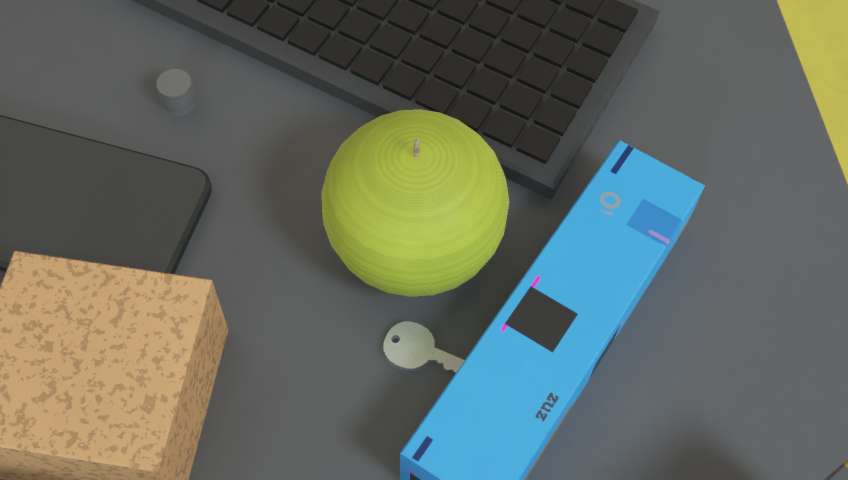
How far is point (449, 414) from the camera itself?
0.437 m

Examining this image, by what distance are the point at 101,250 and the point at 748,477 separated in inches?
12.19

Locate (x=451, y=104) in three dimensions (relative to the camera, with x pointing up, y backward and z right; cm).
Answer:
(6.8, -54.2, 1.4)

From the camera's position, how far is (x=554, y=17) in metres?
0.571

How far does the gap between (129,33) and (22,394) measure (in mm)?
231

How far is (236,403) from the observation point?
0.477 m

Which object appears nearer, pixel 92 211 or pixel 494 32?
pixel 92 211

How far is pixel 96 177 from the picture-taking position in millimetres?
523

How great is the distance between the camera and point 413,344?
48.9 centimetres

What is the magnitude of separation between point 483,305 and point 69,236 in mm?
198

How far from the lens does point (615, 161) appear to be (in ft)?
1.636

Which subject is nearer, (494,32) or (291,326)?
(291,326)

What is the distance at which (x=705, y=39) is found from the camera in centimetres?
58.4

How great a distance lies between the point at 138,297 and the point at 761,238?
0.294 metres

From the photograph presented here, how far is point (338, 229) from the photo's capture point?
461 millimetres

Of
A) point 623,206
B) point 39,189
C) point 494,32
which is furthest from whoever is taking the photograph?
point 494,32

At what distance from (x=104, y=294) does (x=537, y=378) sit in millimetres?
182

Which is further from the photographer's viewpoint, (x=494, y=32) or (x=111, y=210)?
(x=494, y=32)

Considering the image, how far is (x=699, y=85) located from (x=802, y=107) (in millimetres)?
54

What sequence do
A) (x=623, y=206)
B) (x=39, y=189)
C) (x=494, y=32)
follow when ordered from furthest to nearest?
(x=494, y=32) → (x=39, y=189) → (x=623, y=206)

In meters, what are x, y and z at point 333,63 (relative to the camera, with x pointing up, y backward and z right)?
(0.090, -0.552, -0.046)

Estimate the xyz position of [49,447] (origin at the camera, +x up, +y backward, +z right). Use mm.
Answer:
(-80, -413, -144)

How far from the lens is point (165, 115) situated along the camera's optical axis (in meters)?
0.552
